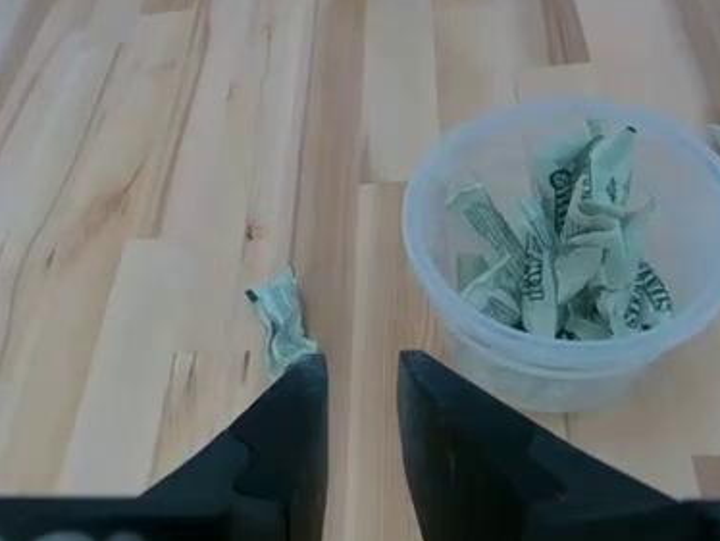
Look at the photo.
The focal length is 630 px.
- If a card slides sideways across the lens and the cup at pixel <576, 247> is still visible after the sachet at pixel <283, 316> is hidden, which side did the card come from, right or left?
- Left.
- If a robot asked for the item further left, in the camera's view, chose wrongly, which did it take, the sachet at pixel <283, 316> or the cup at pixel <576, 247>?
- The cup.
